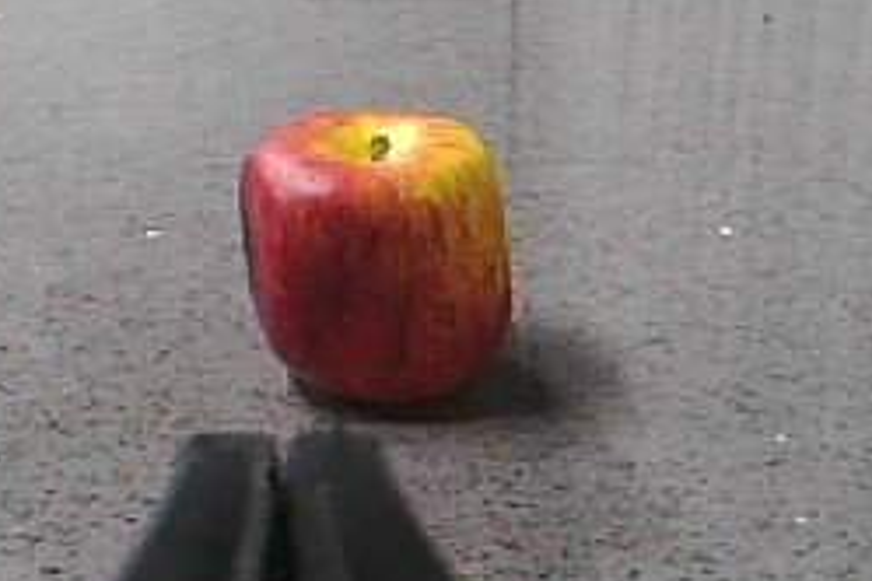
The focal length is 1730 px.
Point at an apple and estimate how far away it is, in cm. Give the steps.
Pixel: (376, 243)
Opposite edges: (374, 113), (374, 400)
Apparent size = 400 - 113 = 287 px
Real size: about 7.3 cm
Distance = focal length * real size / apparent size = 1730 * 7.3 / 287 = 44.0 cm
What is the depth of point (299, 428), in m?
0.42
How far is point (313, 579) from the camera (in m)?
0.10
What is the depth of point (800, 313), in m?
0.48
